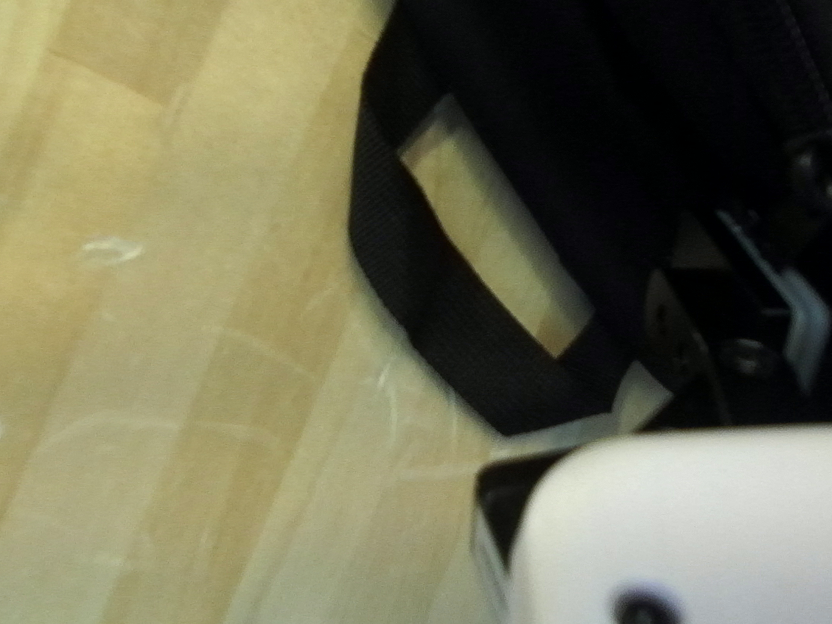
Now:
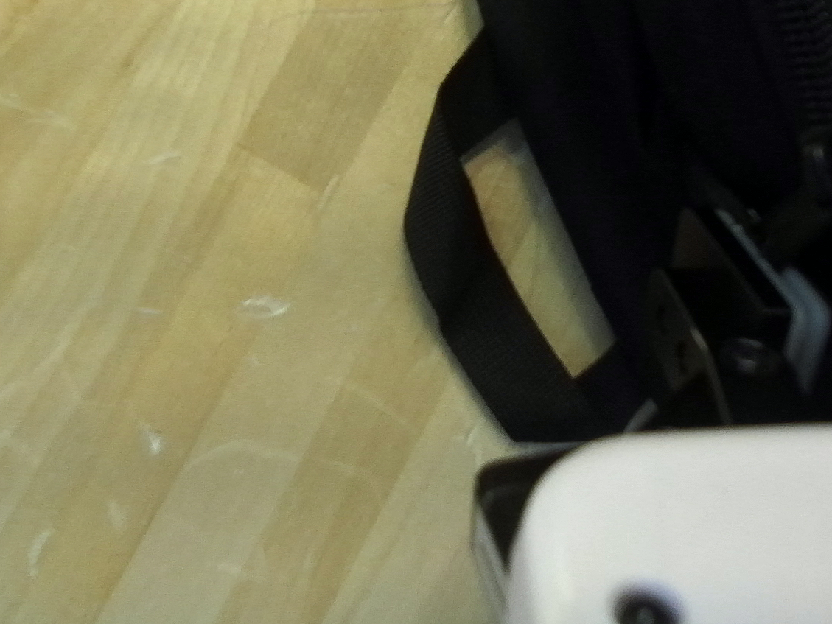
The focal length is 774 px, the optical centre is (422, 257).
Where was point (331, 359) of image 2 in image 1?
[204, 305]
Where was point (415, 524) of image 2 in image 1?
[328, 481]
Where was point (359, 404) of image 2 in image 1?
[246, 354]
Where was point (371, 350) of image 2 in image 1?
[252, 289]
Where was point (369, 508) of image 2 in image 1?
[272, 471]
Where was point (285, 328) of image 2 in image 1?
[142, 273]
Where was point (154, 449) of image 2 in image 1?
out of view
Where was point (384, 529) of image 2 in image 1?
[292, 491]
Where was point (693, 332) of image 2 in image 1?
on the gripper
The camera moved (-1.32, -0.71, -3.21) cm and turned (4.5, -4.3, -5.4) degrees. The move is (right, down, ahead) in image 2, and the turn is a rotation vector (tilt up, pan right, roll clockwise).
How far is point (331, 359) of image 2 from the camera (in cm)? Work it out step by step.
Match in image 1: (204, 305)
Lens distortion: small
With the camera's turn undone = (204, 305) rotated by (-4.5, 4.3, 5.4) degrees = (258, 347)
Shift in x = 258 − 331 = -73 px
Pixels from centre = 258 − 422 = -164 px
Depth = (focal length × move right − pixels from centre × move ahead) ÷ shift = (774 × (-1.32) − (-164) × (-3.21)) ÷ (-73) = (-1021.68 − 526.44) ÷ (-73) = -1548.12 ÷ (-73) = 21.2 cm
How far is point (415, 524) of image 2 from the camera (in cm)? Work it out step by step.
Match in image 1: (328, 481)
Lens distortion: small
With the camera's turn undone = (328, 481) rotated by (-4.5, 4.3, 5.4) degrees = (361, 539)
Shift in x = 361 − 415 = -54 px
Pixels from centre = 361 − 422 = -61 px
Depth = (focal length × move right − pixels from centre × move ahead) ÷ shift = (774 × (-1.32) − (-61) × (-3.21)) ÷ (-54) = (-1021.68 − 195.81) ÷ (-54) = -1217.49 ÷ (-54) = 22.5 cm
